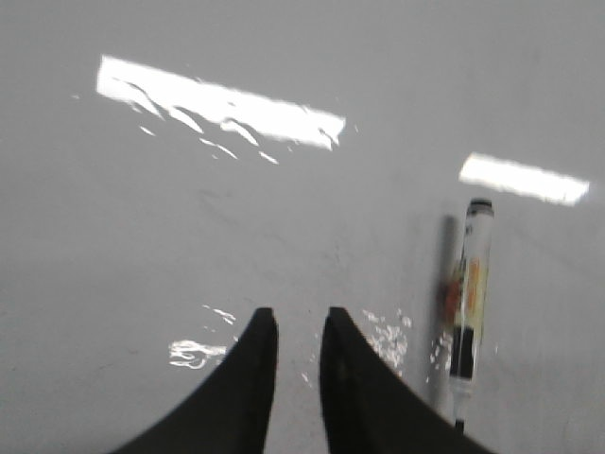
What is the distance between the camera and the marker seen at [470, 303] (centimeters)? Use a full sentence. The marker seen at [470, 303] is at a depth of 27.2 centimeters.
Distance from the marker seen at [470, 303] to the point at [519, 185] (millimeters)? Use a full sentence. The segment joining the point at [519, 185] and the marker seen at [470, 303] has a length of 120 millimeters.
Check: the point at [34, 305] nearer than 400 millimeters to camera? yes
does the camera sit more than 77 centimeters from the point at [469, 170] no
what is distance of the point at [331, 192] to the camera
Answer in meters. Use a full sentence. The distance from the camera to the point at [331, 192] is 0.256 meters.
